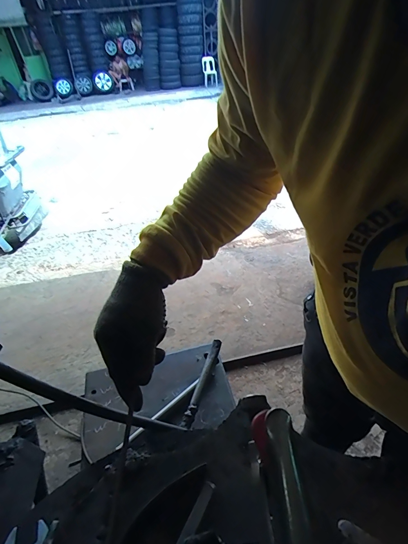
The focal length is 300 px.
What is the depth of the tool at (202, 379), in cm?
65.2
